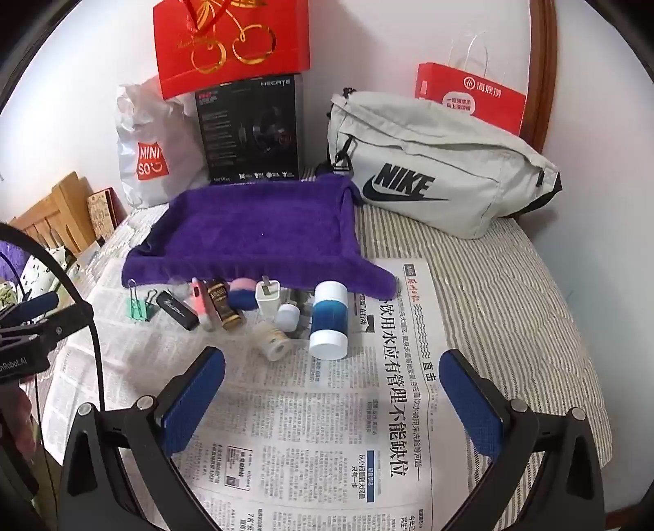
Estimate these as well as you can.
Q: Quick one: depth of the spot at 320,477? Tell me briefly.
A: Around 15.9 cm.
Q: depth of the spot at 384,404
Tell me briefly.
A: 20.1 cm.
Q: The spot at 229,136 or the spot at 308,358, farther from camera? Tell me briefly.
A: The spot at 229,136.
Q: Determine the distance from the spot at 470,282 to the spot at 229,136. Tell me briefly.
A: Roughly 51.5 cm.
